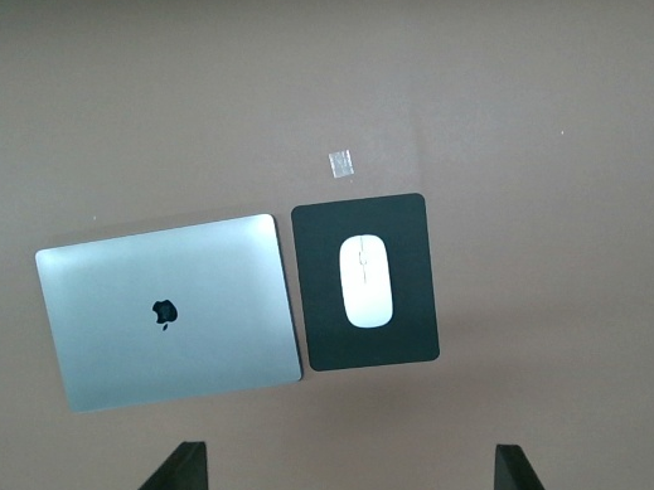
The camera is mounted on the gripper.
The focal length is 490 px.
Depth-wise, along the approach, the mouse lies in front of the fingers by 44 cm.
As shown by the wrist cam, the gripper reaches the mouse in aim by moving up.
